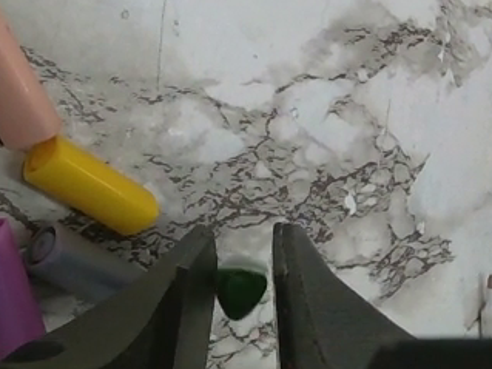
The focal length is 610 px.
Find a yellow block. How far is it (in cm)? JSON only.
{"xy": [59, 169], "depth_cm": 12.8}
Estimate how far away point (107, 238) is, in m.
0.149
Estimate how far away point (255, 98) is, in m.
0.182
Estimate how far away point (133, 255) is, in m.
0.155
